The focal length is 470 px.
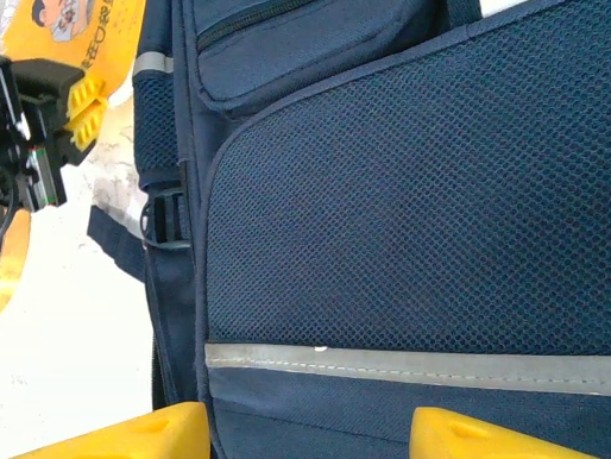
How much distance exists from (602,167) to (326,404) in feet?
0.357

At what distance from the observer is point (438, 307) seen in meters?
0.140

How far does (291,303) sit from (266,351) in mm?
21

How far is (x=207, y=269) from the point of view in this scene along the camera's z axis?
20.5 cm

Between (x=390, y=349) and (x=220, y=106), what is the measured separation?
13.3 centimetres

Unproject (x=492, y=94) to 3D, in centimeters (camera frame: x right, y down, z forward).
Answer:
(5.6, -4.0, 14.1)

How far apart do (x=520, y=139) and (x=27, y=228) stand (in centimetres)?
41.9

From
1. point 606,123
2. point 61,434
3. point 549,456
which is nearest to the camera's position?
point 549,456

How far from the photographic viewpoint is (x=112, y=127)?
14.27 inches

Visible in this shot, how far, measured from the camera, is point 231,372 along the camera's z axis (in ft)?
0.605

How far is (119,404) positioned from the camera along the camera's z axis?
12.20 inches

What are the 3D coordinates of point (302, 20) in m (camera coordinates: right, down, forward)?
(-0.001, -0.086, 0.196)

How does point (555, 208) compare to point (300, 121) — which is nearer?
point (555, 208)

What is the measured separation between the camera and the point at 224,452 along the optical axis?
0.591ft

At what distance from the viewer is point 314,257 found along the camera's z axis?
6.75 inches

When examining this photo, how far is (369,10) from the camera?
177 millimetres

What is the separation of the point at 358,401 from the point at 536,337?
2.30 inches

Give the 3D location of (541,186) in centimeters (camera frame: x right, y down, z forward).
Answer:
(6.4, -1.2, 12.7)

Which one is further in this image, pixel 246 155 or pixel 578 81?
pixel 246 155

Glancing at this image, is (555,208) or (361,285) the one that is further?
(361,285)

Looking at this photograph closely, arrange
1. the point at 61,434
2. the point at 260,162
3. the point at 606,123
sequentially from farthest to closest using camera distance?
the point at 61,434, the point at 260,162, the point at 606,123

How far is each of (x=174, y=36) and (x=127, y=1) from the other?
0.436 feet

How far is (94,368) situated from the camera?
1.088 feet
